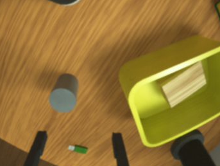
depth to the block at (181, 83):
8.1in.
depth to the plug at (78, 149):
10.9in.
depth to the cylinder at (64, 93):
6.9in.
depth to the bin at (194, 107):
9.4in.
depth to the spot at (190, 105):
9.6in.
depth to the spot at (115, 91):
9.4in.
